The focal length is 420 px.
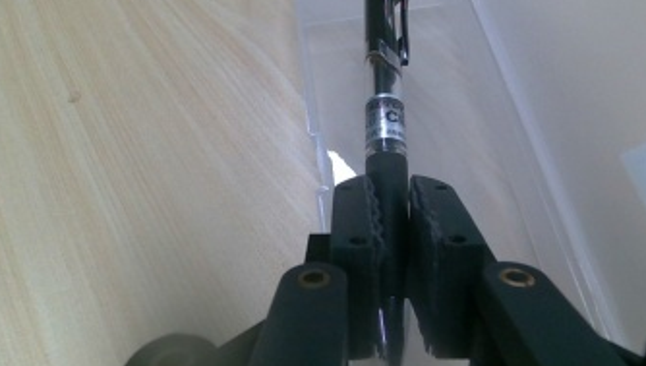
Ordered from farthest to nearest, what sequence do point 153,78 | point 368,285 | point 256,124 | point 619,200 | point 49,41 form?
point 49,41 → point 153,78 → point 256,124 → point 619,200 → point 368,285

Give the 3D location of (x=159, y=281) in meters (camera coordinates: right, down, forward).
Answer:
(-0.056, 0.034, 0.149)

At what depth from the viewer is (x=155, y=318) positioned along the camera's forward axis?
0.14 m

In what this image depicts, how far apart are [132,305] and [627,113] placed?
19.6cm

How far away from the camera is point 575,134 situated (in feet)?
0.51

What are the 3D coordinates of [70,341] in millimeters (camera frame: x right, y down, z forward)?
(-83, 53, 143)

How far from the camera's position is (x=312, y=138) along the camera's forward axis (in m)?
0.17

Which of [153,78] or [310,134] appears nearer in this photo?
[310,134]

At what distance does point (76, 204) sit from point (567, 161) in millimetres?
188

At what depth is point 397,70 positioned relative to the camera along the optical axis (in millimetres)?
121

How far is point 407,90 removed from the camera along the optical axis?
0.17 m

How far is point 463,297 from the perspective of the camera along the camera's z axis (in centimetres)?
7.3

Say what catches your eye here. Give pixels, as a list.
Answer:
- clear plastic case (513,138)

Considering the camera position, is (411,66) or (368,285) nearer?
(368,285)

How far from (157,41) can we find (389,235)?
167 millimetres

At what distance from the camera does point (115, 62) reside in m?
0.20

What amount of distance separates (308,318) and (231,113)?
133mm

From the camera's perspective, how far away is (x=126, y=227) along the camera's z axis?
16.1 centimetres
